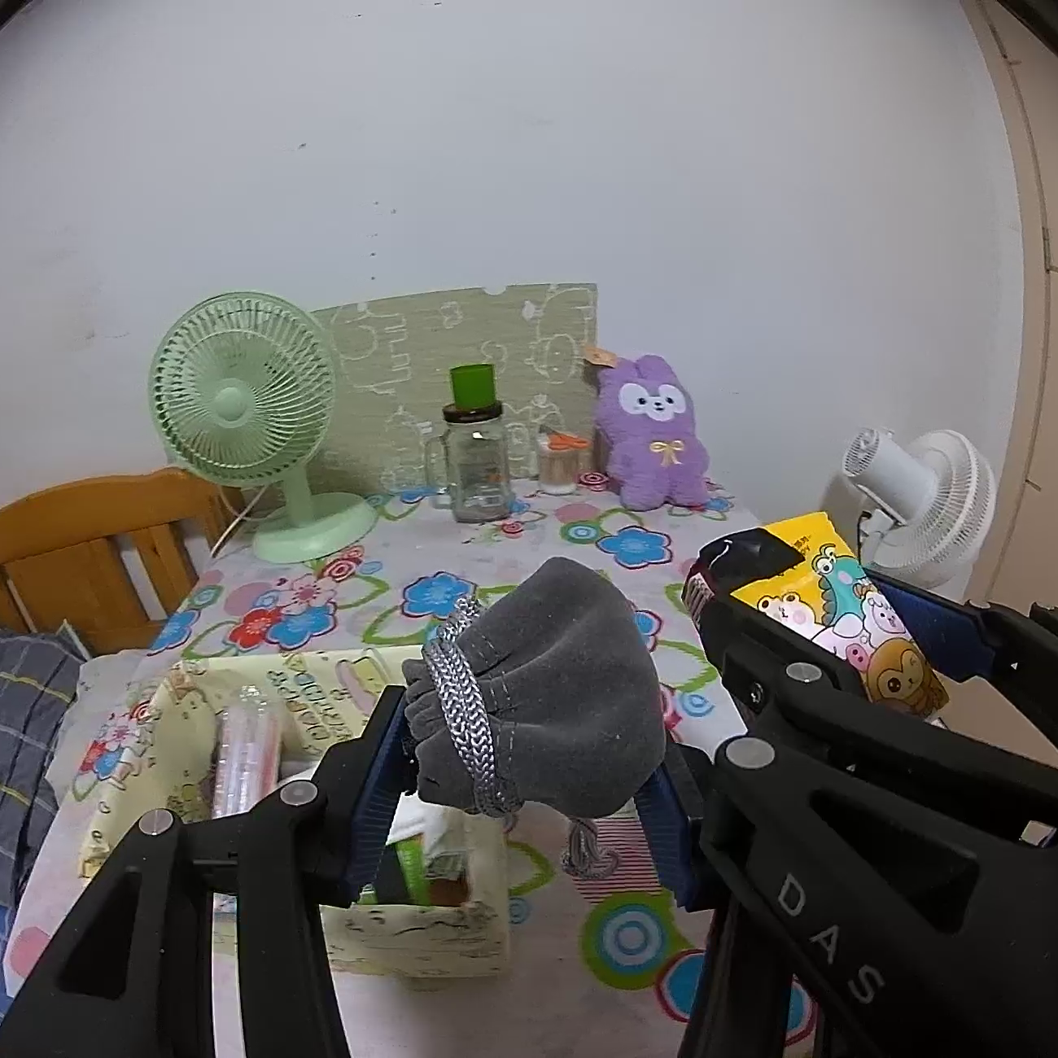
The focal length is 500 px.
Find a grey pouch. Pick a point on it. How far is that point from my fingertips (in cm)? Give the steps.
Where the fingertips would meet: at (511, 699), depth ~ 13.1 cm
Grey pouch: at (564, 674), depth ~ 9.7 cm
Forward = object depth - fingertip depth = 9.7 - 13.1 = -3.4 cm
Right of the fingertips ~ 1.0 cm
Down from the fingertips ~ -1.4 cm
Distance = sqrt(forward**2 + right**2 + down**2) = sqrt((-3.4)**2 + 1.0**2 + (-1.4)**2) = 3.8 cm
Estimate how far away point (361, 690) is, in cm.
26.9
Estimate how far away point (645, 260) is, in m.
0.590
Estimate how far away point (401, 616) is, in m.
0.460
